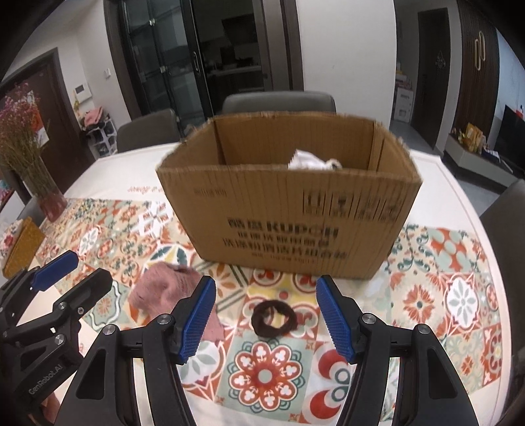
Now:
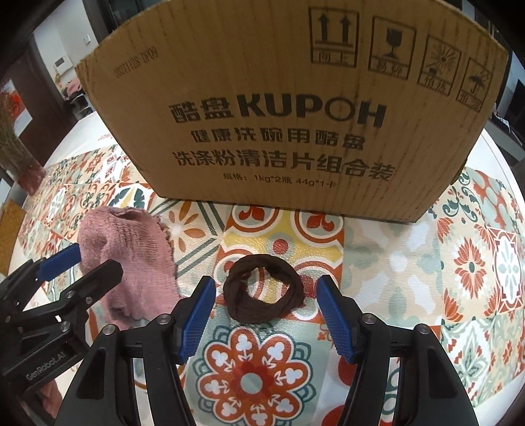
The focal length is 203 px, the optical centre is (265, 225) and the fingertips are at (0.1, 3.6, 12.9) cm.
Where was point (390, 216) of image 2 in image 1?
[352, 276]
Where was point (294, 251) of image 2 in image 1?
[292, 298]
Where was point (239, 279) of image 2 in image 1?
[259, 314]
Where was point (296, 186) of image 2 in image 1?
[293, 262]
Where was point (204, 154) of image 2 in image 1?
[242, 242]
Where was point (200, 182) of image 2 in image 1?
[235, 255]
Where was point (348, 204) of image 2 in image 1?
[324, 270]
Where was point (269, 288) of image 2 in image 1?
[277, 319]
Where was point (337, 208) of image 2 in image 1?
[318, 272]
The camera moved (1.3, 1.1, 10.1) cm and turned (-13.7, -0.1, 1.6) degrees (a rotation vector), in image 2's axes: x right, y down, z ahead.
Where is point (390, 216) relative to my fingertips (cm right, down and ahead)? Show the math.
Same point in image 1: (352, 276)
Lens distortion: too large to triangulate
Estimated depth ≈ 13.1 cm
Right of the camera ≈ 9.3 cm
Down from the camera ≈ -0.7 cm
From the fingertips = (right, down, depth) − fingertips = (9.3, -0.7, 13.1) − (0.1, 3.6, 12.9) = (9.2, -4.3, 0.2) cm
Between the fingers? no
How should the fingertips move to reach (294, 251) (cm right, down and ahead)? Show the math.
Same point in image 1: (292, 298)
Lens distortion: small
With the camera's turn undone = (292, 298) rotated by (13.7, 0.1, -1.6) degrees = (292, 246)
Disparity in y = 246 − 251 = -5 px, too small to triangulate
Estimated depth ≈ 14.4 cm
Right of the camera = (x − centre x) × depth ÷ focal length = (294 − 265) × 14.4 ÷ 203 = 2.1 cm
Down from the camera = (y − centre y) × depth ÷ focal length = (251 − 225) × 14.4 ÷ 203 = 1.8 cm
From the fingertips = (right, down, depth) − fingertips = (2.1, 1.8, 14.4) − (0.1, 3.6, 12.9) = (2.0, -1.8, 1.5) cm
Between the fingers? no
